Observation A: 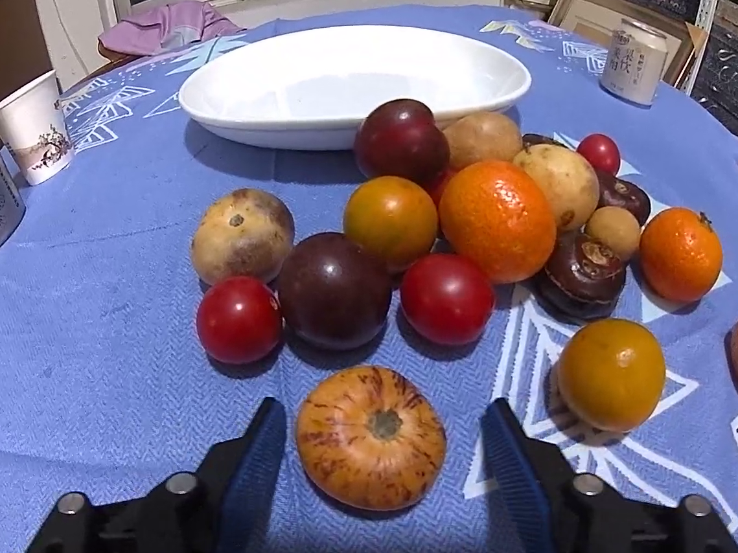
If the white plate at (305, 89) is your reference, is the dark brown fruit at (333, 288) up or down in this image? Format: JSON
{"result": "down"}
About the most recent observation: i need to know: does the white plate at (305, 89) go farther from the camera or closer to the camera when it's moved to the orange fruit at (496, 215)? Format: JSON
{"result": "closer"}
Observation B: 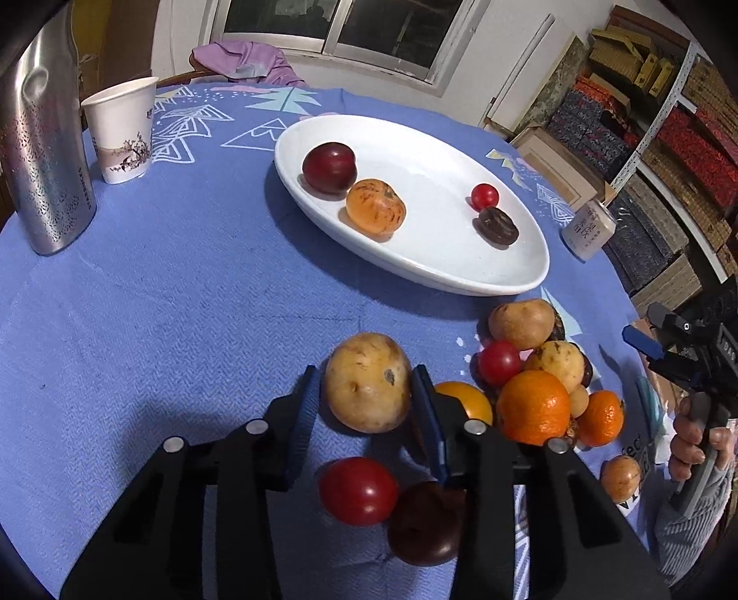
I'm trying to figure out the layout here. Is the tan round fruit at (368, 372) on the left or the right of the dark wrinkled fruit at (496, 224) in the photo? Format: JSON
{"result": "left"}
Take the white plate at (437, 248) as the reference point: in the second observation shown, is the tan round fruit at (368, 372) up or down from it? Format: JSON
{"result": "down"}
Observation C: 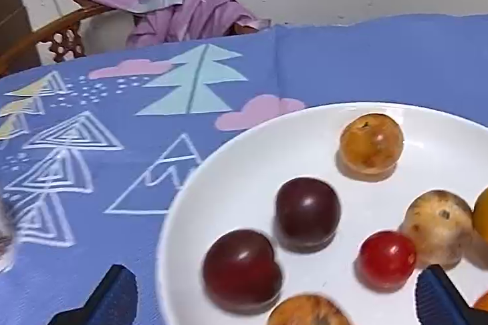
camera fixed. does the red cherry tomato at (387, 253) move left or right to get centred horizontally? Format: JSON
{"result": "left"}
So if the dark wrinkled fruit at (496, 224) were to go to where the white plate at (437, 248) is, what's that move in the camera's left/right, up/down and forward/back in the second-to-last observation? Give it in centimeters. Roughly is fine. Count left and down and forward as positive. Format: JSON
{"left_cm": 6, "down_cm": 3, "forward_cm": -2}
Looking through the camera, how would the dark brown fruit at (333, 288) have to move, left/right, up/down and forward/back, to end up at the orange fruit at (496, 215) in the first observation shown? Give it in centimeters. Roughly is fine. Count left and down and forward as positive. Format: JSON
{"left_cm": -5, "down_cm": -3, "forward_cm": 1}
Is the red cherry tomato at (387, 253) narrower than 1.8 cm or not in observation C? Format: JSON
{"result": false}
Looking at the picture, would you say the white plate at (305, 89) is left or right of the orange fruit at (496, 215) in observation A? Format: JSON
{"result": "left"}
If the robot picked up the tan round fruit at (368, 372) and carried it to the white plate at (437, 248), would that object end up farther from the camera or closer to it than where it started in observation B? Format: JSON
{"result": "farther"}
